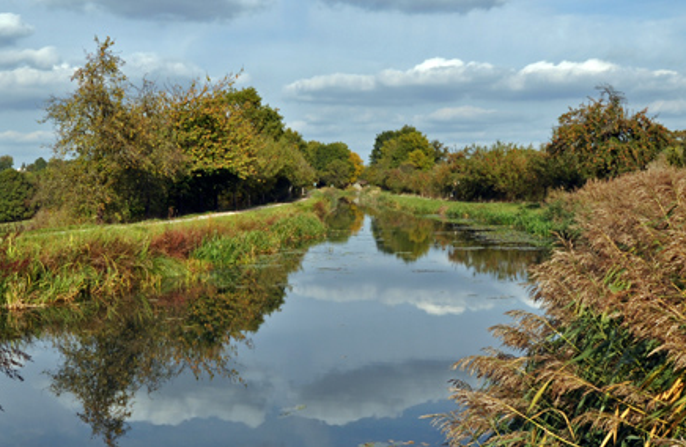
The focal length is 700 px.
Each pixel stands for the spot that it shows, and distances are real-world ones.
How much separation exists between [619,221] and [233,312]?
8967 mm

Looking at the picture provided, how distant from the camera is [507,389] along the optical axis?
13.7ft

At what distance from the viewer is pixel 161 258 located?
1694cm

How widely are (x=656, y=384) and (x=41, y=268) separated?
12.4 m

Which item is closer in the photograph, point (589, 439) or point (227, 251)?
point (589, 439)

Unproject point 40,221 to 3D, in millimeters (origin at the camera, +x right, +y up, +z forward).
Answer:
(-10098, 77, 22329)

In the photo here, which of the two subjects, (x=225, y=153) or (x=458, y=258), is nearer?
(x=458, y=258)

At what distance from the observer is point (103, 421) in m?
7.39

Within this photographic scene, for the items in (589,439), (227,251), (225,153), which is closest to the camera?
(589,439)

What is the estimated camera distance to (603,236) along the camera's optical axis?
418cm

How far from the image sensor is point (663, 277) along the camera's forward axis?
3876mm

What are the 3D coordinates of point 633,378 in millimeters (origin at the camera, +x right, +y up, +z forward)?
(1459, -787, 3708)

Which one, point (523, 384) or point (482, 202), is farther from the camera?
point (482, 202)

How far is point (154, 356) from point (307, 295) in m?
6.41

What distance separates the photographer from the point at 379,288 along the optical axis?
17007 mm

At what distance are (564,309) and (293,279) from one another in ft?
46.2

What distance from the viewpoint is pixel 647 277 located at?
138 inches

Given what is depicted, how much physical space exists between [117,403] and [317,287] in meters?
9.45

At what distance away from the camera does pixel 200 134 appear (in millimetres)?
29316

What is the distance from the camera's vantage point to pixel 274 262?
71.8 ft

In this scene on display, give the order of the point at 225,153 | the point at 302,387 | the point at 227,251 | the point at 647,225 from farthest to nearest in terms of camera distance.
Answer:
1. the point at 225,153
2. the point at 227,251
3. the point at 302,387
4. the point at 647,225

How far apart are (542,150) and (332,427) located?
103ft

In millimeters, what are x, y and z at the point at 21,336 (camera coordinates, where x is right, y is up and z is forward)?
(-5247, -1836, 10899)
